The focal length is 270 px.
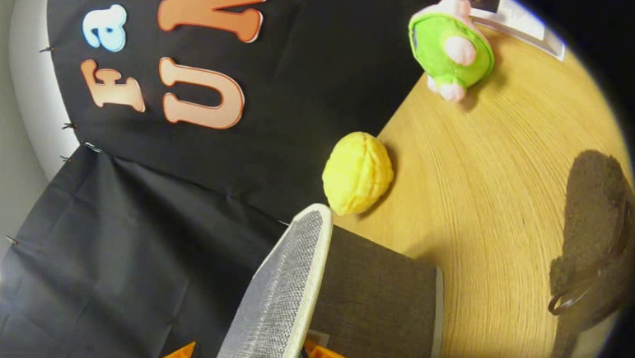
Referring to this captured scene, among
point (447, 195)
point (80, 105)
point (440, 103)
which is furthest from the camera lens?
point (80, 105)

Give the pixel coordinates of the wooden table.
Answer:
[494, 170]

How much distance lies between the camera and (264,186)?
104.4cm

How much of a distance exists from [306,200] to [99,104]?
1.060 metres

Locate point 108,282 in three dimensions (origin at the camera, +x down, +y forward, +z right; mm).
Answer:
(443, 749, -811)

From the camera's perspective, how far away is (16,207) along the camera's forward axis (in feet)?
5.463

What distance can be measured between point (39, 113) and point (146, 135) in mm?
1696

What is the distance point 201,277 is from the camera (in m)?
0.847

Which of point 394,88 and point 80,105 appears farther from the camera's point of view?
point 80,105

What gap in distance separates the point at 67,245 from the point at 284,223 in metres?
1.023

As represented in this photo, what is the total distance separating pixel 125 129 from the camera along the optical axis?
99.4 cm

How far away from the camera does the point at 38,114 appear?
136.1 centimetres

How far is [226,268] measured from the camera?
89.4 centimetres

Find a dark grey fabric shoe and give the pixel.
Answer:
[595,212]

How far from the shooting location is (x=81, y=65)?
72.8cm

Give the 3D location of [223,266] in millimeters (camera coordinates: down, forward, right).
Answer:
(363, 896, -338)

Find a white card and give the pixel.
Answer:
(515, 14)

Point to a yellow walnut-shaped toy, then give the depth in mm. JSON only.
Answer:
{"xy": [359, 173], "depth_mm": 472}

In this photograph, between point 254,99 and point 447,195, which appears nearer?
point 447,195

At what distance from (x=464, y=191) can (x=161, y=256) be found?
39.72 inches

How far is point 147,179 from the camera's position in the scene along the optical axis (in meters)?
1.072
